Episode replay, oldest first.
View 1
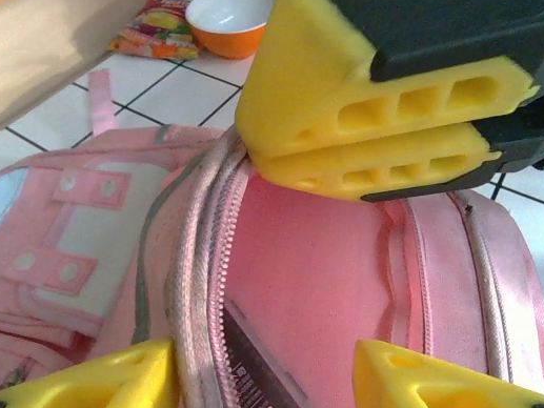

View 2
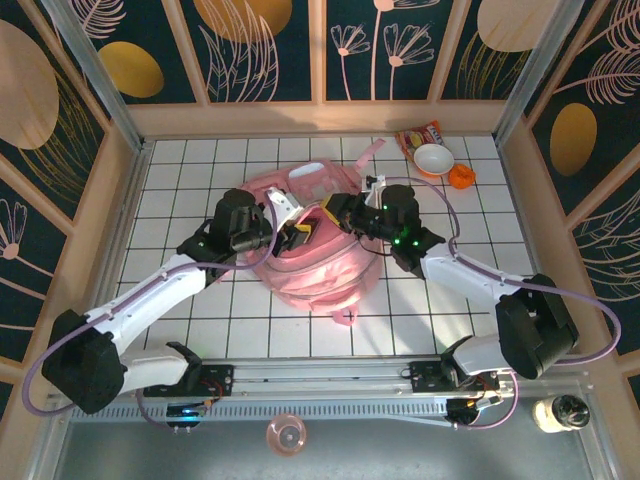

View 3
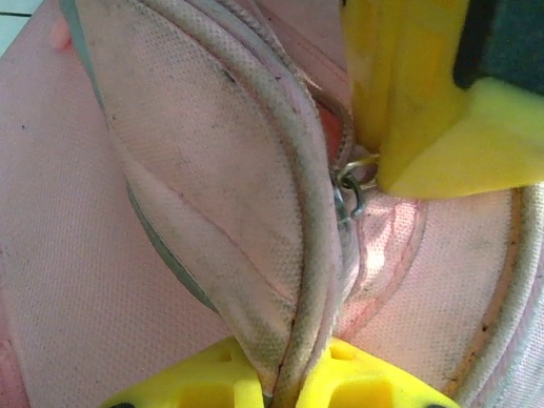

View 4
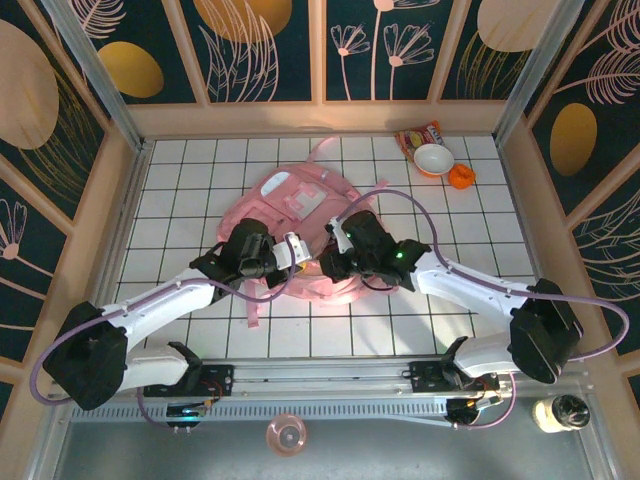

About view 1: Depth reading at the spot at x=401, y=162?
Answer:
Approx. 11.0 centimeters
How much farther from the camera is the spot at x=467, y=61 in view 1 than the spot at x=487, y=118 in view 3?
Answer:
2.5 centimeters
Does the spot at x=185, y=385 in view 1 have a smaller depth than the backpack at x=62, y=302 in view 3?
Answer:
Yes
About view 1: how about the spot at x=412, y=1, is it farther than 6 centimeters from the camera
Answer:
Yes
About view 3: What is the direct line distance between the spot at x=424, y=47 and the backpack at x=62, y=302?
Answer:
Approx. 13.8 centimeters
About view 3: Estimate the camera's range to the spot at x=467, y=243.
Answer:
Approx. 9.0 centimeters
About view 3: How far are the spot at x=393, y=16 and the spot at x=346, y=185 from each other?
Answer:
Approx. 3.1 centimeters
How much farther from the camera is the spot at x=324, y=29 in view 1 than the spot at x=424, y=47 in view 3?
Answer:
2.0 centimeters
